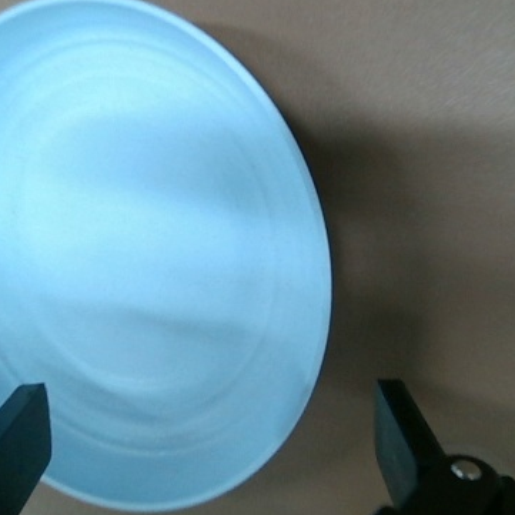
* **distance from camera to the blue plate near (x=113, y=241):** 23.5 centimetres
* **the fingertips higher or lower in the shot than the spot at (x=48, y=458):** Higher
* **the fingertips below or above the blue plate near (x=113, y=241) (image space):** Below
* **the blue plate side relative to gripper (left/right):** Left
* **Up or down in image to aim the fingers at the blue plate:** Up
